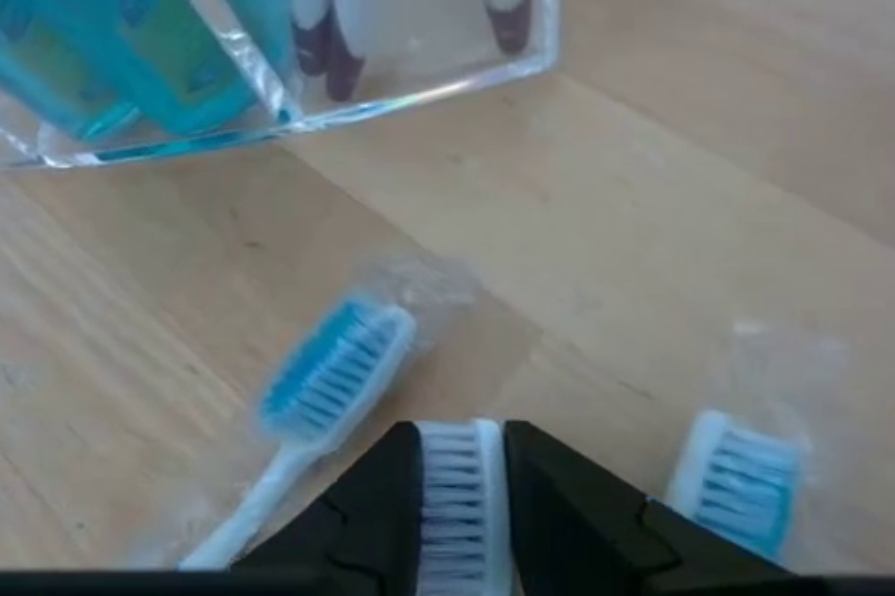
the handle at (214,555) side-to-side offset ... left by 4.5 centimeters
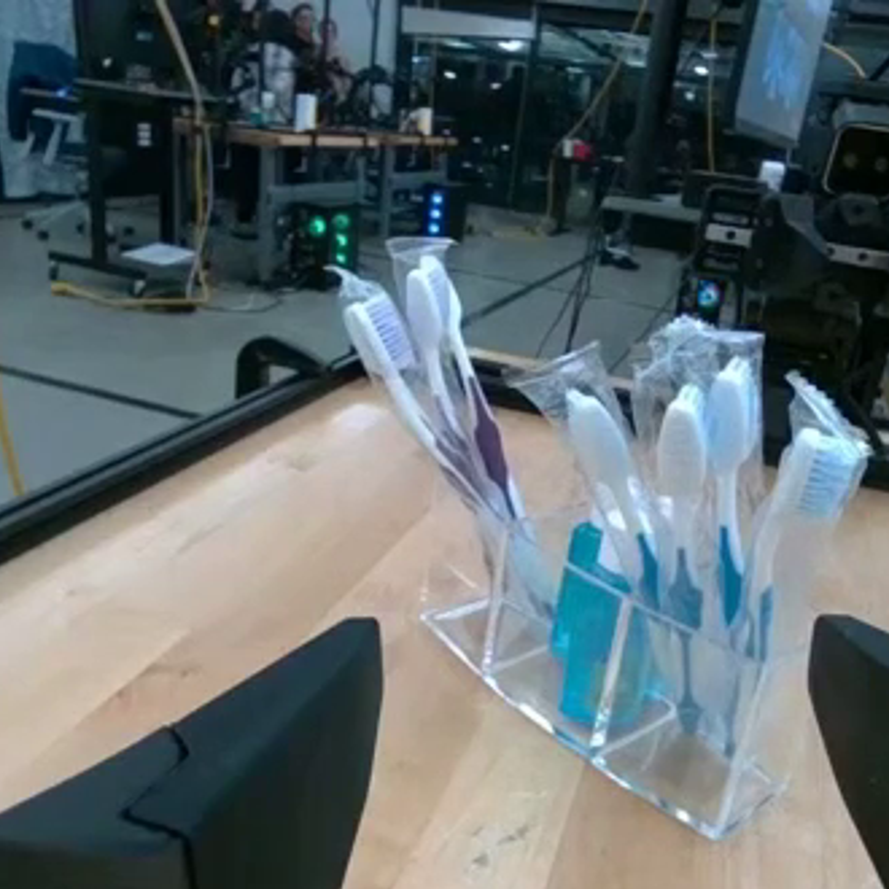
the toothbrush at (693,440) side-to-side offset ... right by 4.9 centimeters
